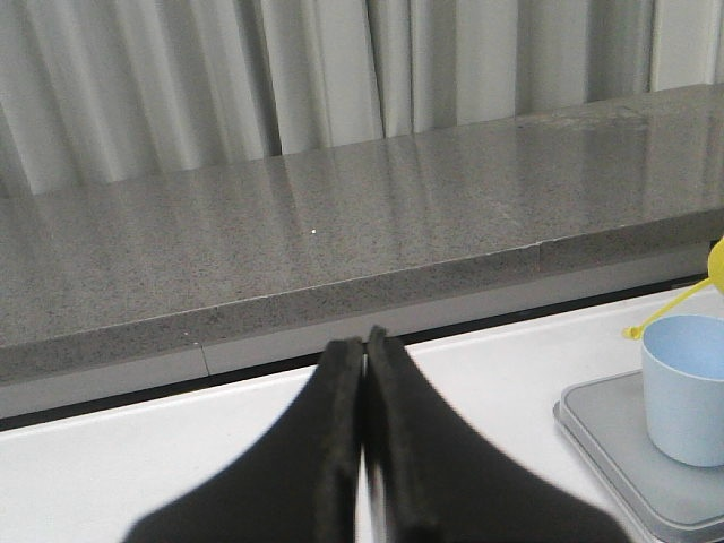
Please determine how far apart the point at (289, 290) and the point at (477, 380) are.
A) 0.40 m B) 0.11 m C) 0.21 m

C

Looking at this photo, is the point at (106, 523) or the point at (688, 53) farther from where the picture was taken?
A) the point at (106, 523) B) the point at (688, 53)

B

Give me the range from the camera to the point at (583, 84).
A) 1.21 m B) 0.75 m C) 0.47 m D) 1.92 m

A

